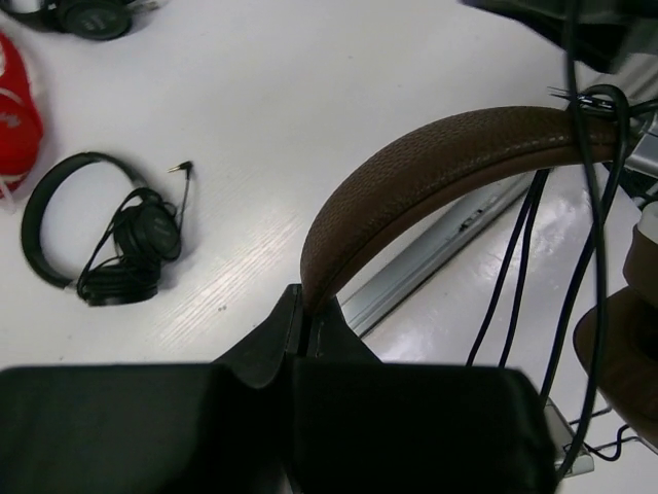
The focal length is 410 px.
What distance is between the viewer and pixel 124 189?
437 mm

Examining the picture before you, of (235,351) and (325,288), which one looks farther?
(325,288)

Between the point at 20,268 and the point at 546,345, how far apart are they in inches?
23.07

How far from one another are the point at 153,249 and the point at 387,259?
238 mm

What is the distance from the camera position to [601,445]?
1.441 feet

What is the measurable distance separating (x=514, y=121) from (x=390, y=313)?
1.162 feet

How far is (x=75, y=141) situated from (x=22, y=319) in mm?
206

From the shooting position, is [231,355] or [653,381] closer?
[231,355]

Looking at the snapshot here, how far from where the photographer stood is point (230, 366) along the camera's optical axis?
76 mm

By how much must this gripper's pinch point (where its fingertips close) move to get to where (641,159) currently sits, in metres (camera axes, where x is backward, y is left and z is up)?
(0.045, -0.088, 0.041)

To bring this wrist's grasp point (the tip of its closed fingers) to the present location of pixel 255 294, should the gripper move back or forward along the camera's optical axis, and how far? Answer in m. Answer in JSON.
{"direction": "forward", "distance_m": 0.294}

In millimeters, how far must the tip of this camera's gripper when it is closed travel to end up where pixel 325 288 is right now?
36

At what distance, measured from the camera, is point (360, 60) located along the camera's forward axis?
435 mm

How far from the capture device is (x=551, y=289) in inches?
17.21

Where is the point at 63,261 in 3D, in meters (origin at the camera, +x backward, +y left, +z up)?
(-0.440, 0.292, -0.012)

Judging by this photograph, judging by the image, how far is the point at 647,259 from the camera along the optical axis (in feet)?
0.486

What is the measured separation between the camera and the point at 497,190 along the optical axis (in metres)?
0.446

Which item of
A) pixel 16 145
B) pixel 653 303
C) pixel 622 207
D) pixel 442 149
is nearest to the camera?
pixel 442 149

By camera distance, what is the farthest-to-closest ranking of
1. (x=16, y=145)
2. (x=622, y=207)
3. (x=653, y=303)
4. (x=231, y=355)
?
(x=622, y=207) > (x=16, y=145) > (x=653, y=303) > (x=231, y=355)

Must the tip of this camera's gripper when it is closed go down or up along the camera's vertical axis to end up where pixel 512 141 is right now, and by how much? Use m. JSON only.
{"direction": "up", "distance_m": 0.044}

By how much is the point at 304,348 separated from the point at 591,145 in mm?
89

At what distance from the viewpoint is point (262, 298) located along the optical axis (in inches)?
17.45

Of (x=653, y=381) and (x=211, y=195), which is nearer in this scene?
(x=653, y=381)

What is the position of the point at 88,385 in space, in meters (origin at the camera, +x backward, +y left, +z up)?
(-0.033, 0.020, -0.011)

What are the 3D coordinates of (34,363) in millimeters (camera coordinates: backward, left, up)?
(-445, 328, -126)

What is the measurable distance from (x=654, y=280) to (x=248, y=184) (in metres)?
0.368

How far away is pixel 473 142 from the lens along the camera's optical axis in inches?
4.07
